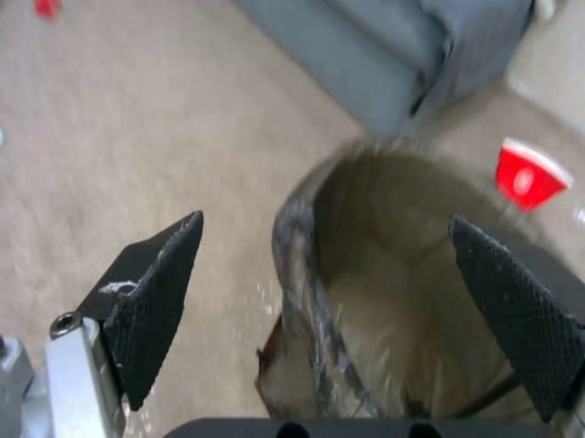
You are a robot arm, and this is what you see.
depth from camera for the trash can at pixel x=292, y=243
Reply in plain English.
Relative to the camera, the trash can at pixel x=292, y=243 sits at a depth of 20.4 cm.

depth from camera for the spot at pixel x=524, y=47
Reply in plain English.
Relative to the camera, the spot at pixel x=524, y=47 sits at a depth of 102.9 cm.

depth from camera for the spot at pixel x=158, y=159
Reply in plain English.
Relative to the camera, the spot at pixel x=158, y=159 sits at a depth of 53.5 cm.

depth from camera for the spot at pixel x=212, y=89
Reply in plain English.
Relative to the camera, the spot at pixel x=212, y=89 sits at a depth of 67.5 cm.

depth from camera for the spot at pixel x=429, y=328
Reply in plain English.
Relative to the camera, the spot at pixel x=429, y=328 sits at a depth of 35.2 cm.

